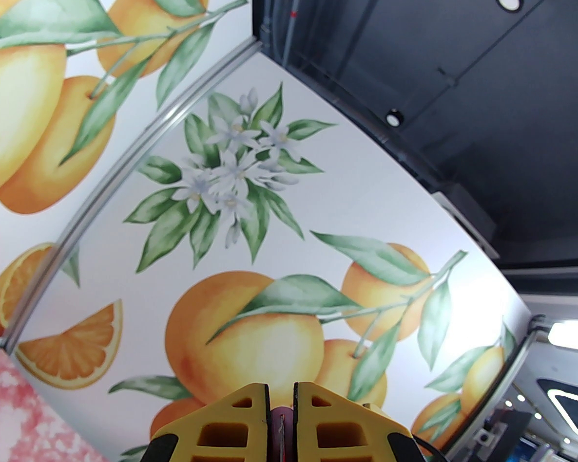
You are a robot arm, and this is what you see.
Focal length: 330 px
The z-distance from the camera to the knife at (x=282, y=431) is 2.7 inches.
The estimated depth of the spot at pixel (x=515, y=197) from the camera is 99.2 inches.
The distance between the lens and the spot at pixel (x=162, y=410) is 22.3 inches.
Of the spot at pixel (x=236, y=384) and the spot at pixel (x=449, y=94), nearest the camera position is the spot at pixel (x=236, y=384).
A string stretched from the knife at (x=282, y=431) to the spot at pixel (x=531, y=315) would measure 37.2 inches.
